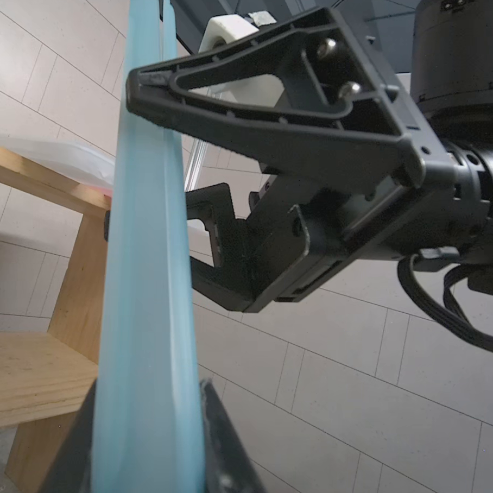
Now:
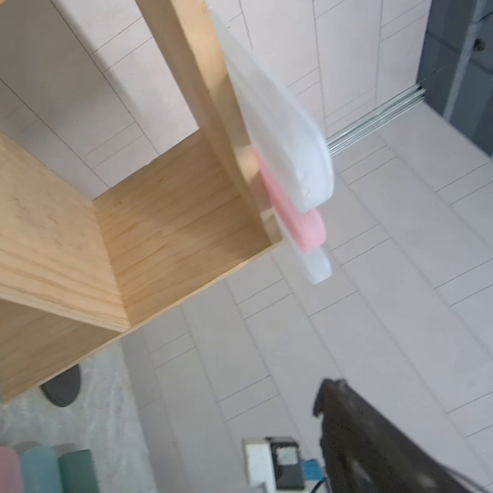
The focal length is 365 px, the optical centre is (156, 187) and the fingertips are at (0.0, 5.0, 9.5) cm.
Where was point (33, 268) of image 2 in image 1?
[11, 393]
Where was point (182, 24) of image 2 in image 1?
out of view
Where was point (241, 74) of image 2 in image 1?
[29, 151]
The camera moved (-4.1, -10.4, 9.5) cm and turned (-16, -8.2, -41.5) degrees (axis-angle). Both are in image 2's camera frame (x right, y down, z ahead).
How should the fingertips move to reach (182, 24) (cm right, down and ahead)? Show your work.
In image 1: out of view, so can't triangulate
Depth by eye: about 17.4 cm
Right of the camera: about 1.2 cm
Down from the camera: about -7.3 cm
From the fingertips = (right, down, depth) - fingertips = (1.2, -7.3, 17.4) - (0.0, 5.0, 9.5) = (1.2, -12.3, 7.9) cm
Between the fingers? no
